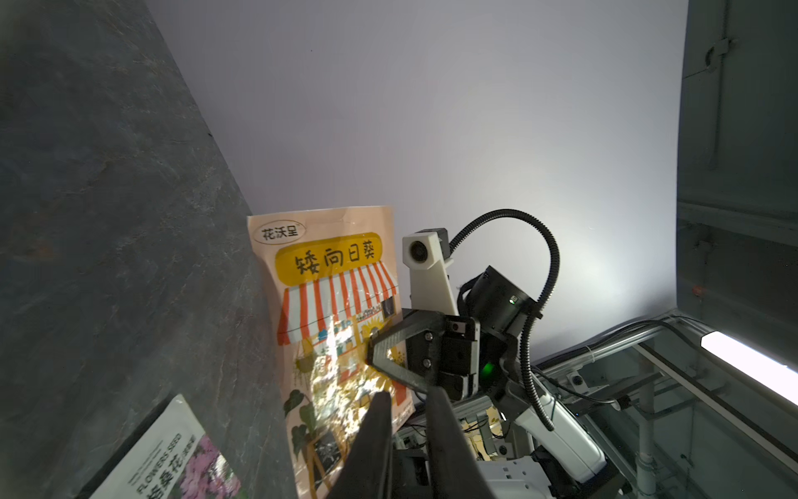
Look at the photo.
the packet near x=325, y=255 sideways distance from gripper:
4.8 cm left.
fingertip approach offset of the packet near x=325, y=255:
9.1 cm.
